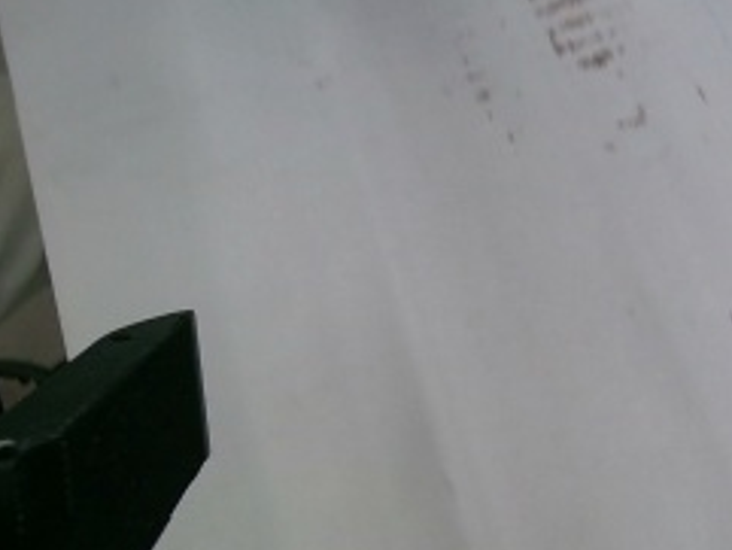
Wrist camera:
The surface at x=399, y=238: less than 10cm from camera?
Nope
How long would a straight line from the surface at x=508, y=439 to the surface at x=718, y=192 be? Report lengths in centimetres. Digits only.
13.5
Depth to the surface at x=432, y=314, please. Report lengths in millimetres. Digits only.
248
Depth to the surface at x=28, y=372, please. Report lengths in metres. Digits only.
0.762
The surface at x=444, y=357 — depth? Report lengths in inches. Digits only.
9.5
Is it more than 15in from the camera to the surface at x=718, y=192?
Nope
